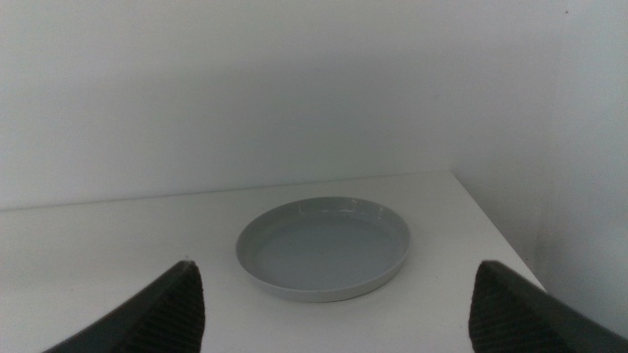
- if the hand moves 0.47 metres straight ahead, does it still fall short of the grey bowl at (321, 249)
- No.
